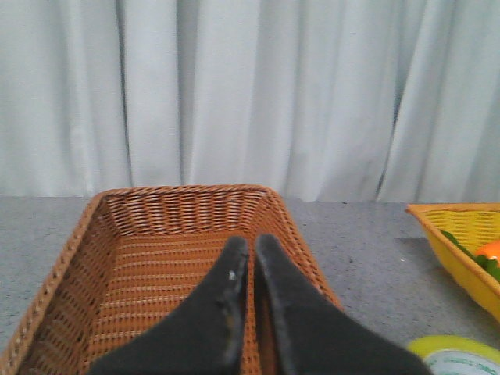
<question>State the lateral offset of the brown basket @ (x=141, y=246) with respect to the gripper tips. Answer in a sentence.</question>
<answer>The left/right gap between the gripper fingers and the brown basket measures 0.132 m to the left.</answer>
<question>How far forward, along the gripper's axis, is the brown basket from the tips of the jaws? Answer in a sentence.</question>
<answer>Along the tool axis, the brown basket sits beyond the tool tip by 0.326 m.</answer>
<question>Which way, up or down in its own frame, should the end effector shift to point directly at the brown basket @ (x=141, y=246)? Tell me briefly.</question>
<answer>It's down.</answer>
